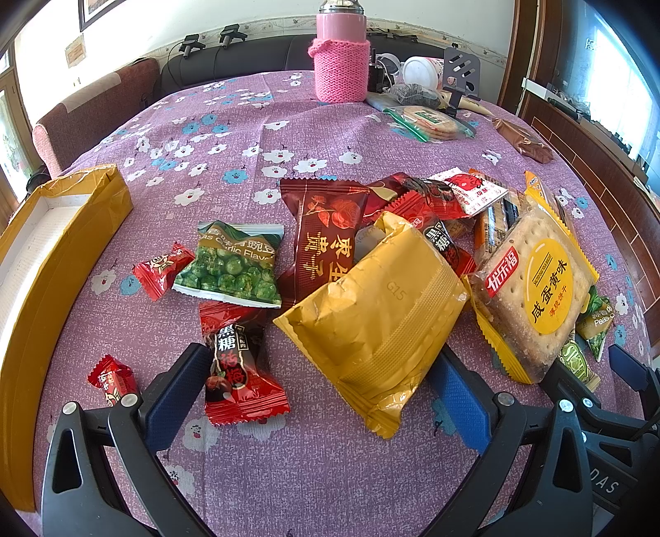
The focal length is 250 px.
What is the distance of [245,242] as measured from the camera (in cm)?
12.3

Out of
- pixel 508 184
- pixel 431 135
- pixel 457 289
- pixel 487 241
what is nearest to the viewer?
pixel 457 289

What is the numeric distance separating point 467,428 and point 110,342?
0.18m

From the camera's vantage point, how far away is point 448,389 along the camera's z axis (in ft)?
0.27

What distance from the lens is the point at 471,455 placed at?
0.249 ft

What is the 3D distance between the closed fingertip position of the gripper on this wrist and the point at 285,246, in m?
0.05

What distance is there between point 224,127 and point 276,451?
30.6 cm

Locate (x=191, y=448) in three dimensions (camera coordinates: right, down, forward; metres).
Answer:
(-0.055, 0.077, 0.081)

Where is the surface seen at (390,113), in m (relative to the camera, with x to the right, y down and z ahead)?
(0.091, -0.198, 0.267)

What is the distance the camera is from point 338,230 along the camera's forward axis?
0.11 m

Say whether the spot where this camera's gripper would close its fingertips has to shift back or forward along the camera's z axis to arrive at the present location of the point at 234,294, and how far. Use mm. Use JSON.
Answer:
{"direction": "back", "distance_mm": 24}

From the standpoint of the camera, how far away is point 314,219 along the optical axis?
11.3cm

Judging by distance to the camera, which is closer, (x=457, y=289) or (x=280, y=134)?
(x=457, y=289)

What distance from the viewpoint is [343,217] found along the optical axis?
0.12m

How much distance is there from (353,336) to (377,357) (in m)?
0.01

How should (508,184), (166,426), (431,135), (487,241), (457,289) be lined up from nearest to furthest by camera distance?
1. (166,426)
2. (457,289)
3. (487,241)
4. (508,184)
5. (431,135)

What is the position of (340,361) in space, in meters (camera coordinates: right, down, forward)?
(0.008, 0.030, 0.082)

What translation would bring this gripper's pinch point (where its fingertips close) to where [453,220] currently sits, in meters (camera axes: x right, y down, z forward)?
(0.084, -0.066, 0.009)

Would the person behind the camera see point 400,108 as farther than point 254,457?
Yes

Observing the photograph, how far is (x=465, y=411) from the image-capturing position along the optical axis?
0.07 metres

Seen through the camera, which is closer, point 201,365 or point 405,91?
point 201,365

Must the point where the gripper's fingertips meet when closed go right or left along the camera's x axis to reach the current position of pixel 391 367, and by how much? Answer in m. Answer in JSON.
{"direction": "right", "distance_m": 0.026}

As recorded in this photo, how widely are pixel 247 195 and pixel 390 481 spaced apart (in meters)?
0.19

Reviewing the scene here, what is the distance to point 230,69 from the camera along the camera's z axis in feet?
3.13

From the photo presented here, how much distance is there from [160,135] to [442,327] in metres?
0.34

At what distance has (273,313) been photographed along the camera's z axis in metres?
0.12

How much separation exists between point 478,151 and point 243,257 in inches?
10.97
